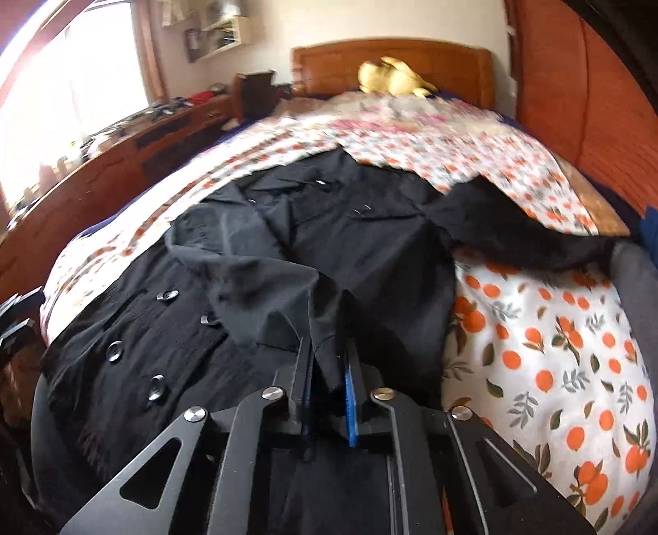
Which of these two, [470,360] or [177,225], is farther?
[177,225]

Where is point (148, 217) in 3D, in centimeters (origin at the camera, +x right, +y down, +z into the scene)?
(-45.7, -16.1, 51.2)

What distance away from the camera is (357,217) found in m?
0.364

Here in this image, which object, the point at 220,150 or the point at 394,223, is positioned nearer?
the point at 394,223

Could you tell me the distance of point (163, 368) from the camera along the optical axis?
0.201 m

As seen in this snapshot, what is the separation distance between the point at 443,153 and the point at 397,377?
628 millimetres

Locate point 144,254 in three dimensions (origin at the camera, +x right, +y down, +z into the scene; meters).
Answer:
(-0.315, -0.046, 0.351)

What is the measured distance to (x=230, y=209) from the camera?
0.406 meters

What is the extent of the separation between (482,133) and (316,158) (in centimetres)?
63.3

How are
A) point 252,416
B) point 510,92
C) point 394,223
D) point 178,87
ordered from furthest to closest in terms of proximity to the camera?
point 178,87
point 510,92
point 394,223
point 252,416

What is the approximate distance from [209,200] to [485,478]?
0.542 metres

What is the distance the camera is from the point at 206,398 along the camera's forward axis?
0.584ft

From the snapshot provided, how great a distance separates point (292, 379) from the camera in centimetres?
8.5

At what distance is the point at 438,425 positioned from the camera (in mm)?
65

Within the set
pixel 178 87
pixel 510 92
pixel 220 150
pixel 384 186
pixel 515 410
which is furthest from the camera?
pixel 178 87

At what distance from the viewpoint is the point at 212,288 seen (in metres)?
0.246

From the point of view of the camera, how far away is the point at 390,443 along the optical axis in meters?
0.064

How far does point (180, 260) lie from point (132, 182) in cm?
132.0

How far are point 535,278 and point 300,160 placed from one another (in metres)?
0.518

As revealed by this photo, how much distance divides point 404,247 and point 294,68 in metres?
2.067

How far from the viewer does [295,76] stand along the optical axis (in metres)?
1.548

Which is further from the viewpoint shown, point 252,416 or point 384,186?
point 384,186

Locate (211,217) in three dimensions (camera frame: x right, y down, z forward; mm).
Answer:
(-204, -109, 395)
